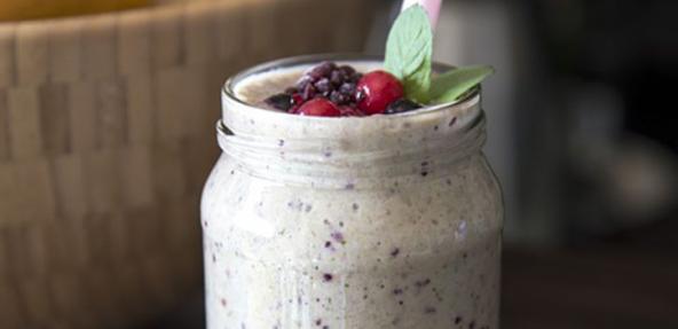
### Compute the depth of the mint sprig located at <418, 62> in camera coordinates.
45.0 centimeters

### How wide is the red cranberry located at <377, 92> from the gripper's point of view?
1.2 centimeters

### depth from camera for the jar rim located at <340, 125>
43.4 centimeters

### In the actual world, the red cranberry located at <377, 92> is how far from the jar rim located at <340, 125>?
1.8 centimeters

